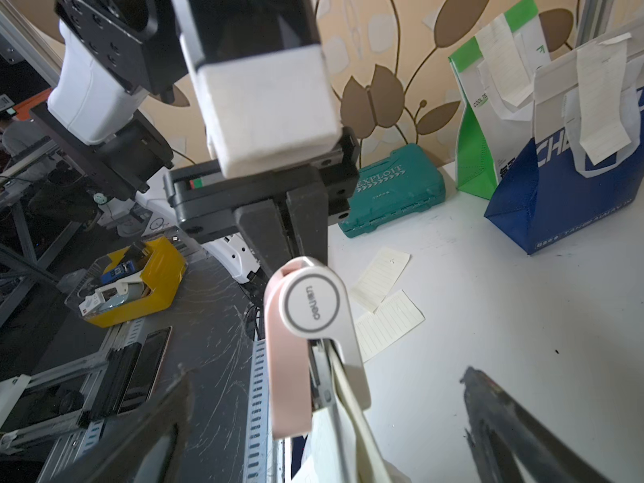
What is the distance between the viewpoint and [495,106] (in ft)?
1.458

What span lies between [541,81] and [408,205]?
0.307m

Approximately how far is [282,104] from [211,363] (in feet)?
2.001

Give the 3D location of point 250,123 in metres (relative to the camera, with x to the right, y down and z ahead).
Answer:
(-0.017, -0.027, 0.065)

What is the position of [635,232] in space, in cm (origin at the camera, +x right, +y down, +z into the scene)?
(48.0, -1.2, 40.9)

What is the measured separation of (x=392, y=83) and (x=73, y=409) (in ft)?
3.278

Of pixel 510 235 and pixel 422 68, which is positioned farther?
pixel 422 68

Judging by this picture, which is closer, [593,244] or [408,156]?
[593,244]

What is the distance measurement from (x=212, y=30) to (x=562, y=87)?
1.336 ft

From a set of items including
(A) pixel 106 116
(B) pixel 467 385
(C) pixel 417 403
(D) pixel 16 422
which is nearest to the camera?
(B) pixel 467 385

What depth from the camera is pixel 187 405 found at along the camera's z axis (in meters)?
0.096

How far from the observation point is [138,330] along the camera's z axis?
723 millimetres

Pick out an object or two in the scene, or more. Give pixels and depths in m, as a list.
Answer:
- blue bag (584, 201): 0.398 m
- green-white bag (474, 159): 0.532 m
- stapler (310, 309): 0.116 m

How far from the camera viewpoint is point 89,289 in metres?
0.753

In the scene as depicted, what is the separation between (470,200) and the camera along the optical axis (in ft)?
1.867

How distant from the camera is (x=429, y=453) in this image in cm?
34.8

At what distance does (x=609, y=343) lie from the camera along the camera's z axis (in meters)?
0.343

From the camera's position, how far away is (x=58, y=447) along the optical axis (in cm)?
58.2
